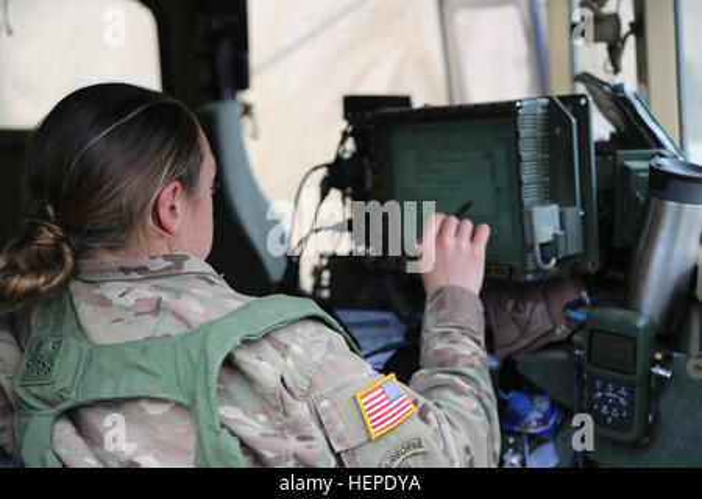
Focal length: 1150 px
**Question:** Please report the distance between the lens and the soldier's collar at <142, 267>. Report lengths in m. Leave out the unit.
**Answer:** 1.29

**Question:** How far does the camera sit from the ruggedized computer monitor at <499, 176> in m? Leave out the unit.
**Answer:** 1.75

**Question:** width of the ruggedized computer monitor at <499, 176> in m? Leave out the unit.
**Answer:** 0.38

**Question:** I need the actual distance from the soldier's collar at <142, 267> to the ruggedized computer monitor at <499, 176>, not the on-screen one. Report lengths in m. Leave out the unit.
**Answer:** 0.67

